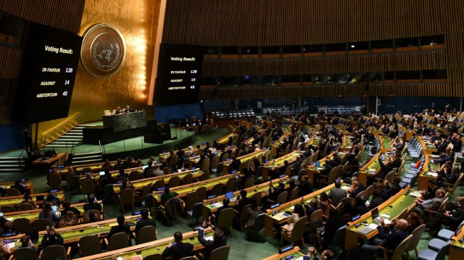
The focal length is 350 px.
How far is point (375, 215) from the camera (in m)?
7.480
